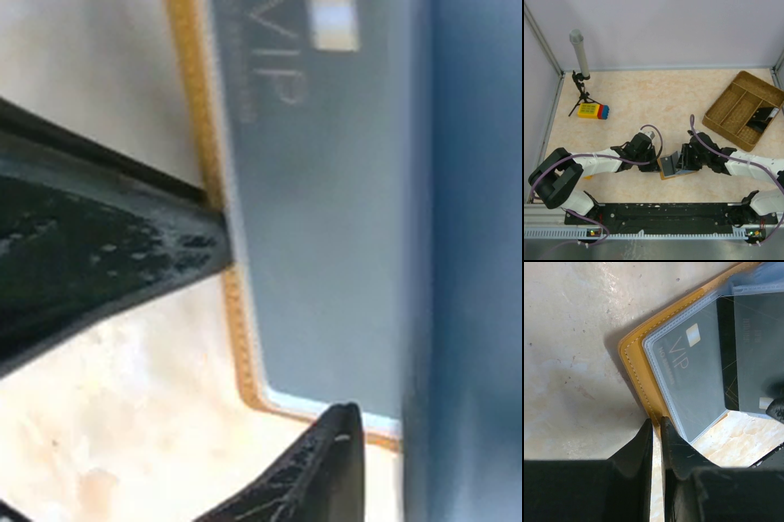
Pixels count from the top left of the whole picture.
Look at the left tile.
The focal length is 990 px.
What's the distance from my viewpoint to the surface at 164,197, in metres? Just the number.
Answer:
0.20
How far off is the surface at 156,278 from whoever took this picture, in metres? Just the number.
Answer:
0.20
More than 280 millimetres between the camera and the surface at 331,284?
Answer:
No.
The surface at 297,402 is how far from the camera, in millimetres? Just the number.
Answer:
200
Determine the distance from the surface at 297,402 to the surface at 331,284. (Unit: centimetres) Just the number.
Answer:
3
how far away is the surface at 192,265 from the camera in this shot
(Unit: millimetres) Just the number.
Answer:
200
